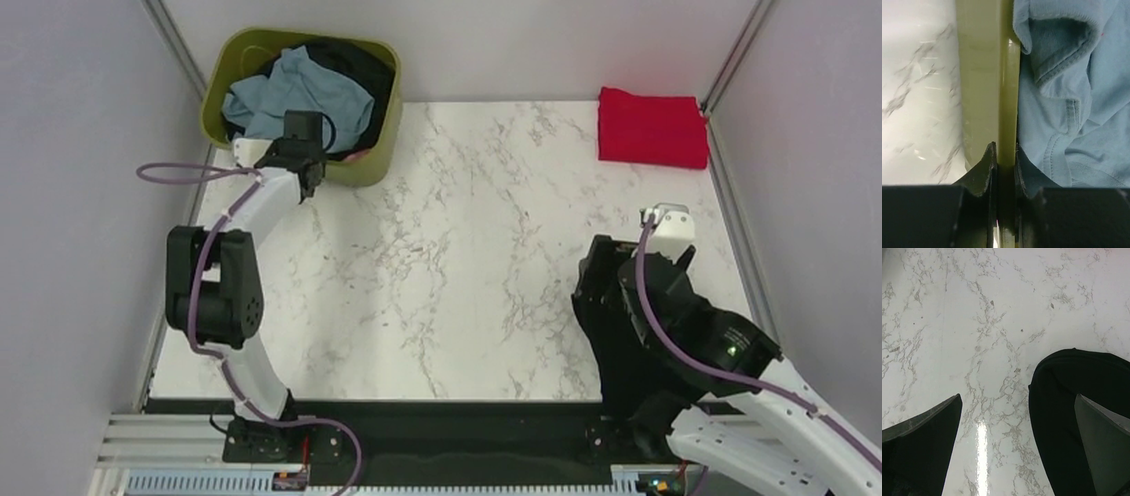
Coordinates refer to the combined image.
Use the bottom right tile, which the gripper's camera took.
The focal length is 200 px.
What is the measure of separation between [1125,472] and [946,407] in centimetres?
9.6

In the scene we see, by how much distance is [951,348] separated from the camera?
0.431 metres

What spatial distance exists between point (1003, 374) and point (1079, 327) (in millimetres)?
173

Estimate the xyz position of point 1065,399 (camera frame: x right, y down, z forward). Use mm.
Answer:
(87, 40, 287)

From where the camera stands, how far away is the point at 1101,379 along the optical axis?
0.921 ft

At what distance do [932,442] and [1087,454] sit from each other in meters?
0.088

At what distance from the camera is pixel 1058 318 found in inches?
15.58

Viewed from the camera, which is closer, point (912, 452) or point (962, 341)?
point (912, 452)

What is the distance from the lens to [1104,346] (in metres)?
0.362

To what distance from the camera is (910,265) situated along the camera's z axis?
518 mm

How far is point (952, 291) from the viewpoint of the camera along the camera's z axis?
18.44 inches

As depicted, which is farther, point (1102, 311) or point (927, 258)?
point (927, 258)

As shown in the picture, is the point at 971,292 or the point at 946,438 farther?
the point at 971,292

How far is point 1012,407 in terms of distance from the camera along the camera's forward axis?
37.2cm

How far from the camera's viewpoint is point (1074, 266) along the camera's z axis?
0.416 meters

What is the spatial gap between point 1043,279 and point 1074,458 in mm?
354

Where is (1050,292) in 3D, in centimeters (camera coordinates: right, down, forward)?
(9.3, -16.6, 41.4)
